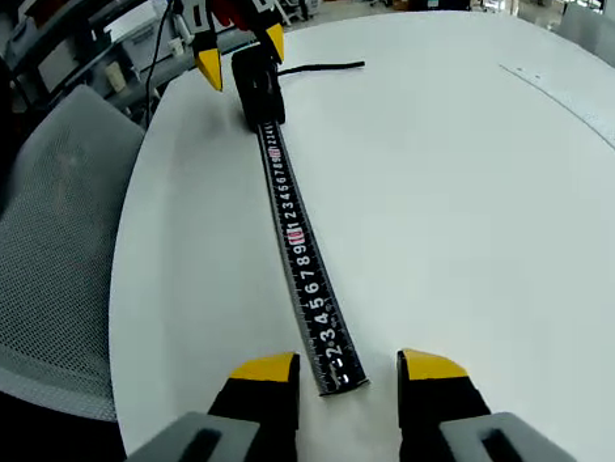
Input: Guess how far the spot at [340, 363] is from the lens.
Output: 131 mm
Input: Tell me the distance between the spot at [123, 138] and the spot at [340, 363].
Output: 449 mm
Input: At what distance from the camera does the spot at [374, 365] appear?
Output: 138 mm
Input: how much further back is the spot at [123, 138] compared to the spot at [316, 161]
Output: 120 mm
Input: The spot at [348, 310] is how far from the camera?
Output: 160 mm
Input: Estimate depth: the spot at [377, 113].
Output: 269 mm
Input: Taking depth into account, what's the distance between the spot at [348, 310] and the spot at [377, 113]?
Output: 211 mm
